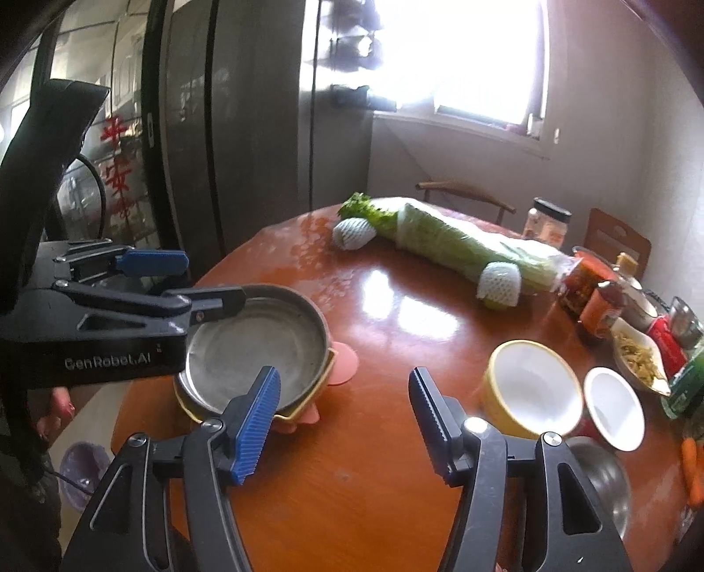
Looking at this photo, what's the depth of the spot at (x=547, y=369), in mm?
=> 223 millimetres.
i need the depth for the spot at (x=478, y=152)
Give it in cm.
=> 106.4 centimetres.
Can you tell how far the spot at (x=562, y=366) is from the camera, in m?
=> 0.211 metres.
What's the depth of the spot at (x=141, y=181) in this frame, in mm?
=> 1103 millimetres.
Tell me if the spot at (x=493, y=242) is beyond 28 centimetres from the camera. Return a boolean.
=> True
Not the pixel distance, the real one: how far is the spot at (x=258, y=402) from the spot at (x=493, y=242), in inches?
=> 16.0 inches.
